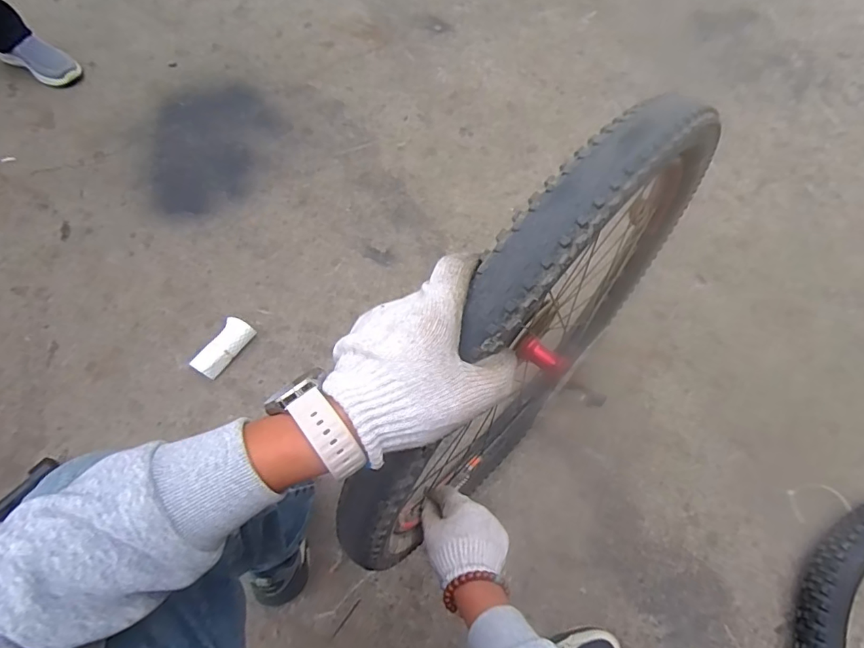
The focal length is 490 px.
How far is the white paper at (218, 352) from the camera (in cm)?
99.3
